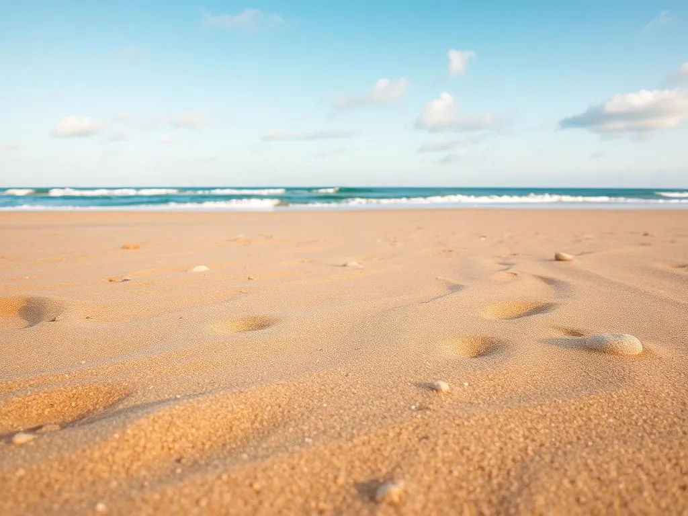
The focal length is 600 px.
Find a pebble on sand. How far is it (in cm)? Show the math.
Pixel: (614, 343)
Edge pixels: (585, 340), (641, 347)
Size in pixels = sqrt((641 - 585)^2 + (347 - 340)^2) = 56 px
True size: about 4.5 cm
Distance = focal length * true size / size in pixels = 600 * 4.5 / 56 = 48.2 cm
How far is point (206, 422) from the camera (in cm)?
37.9
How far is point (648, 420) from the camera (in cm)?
38.6
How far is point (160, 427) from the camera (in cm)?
36.8
